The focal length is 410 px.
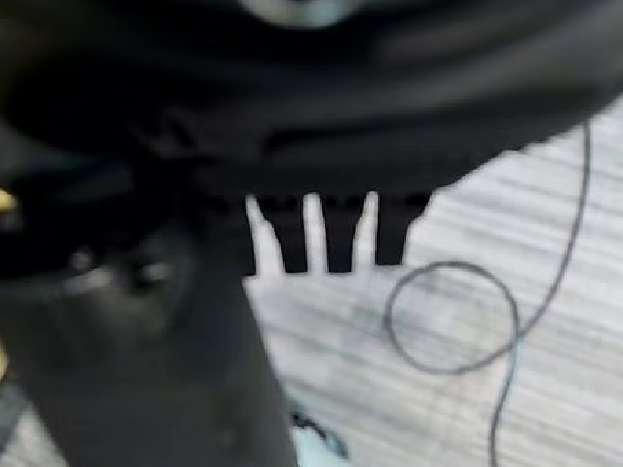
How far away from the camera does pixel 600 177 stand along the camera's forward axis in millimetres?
565

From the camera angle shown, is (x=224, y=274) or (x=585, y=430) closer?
(x=224, y=274)

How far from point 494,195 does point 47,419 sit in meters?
0.603

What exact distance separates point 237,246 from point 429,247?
529 millimetres

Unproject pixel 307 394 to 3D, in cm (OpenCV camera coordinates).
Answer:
(-0.6, 21.5, 53.3)

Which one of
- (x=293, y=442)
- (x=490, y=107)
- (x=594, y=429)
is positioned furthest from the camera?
(x=594, y=429)

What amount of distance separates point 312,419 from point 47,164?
521 millimetres

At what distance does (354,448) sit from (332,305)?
0.188m

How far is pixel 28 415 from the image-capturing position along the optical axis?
57.5cm

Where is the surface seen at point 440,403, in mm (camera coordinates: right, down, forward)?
(166, 218, 504)

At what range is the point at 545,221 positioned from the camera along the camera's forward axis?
0.557 metres

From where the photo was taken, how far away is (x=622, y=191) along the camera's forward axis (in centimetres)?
55.5

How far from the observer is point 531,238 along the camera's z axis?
0.553 m

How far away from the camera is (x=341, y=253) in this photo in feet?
0.438

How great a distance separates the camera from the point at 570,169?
57.5 cm

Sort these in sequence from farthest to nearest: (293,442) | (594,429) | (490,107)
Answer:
1. (594,429)
2. (293,442)
3. (490,107)

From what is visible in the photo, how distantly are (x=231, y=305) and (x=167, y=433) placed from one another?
2.3 centimetres

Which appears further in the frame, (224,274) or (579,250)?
(579,250)

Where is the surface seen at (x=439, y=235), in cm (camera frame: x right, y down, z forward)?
(18.0, 0.2, 57.6)

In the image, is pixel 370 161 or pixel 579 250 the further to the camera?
pixel 579 250

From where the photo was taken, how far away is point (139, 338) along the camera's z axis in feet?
0.191

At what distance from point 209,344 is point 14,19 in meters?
0.046

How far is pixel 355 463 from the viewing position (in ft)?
1.634
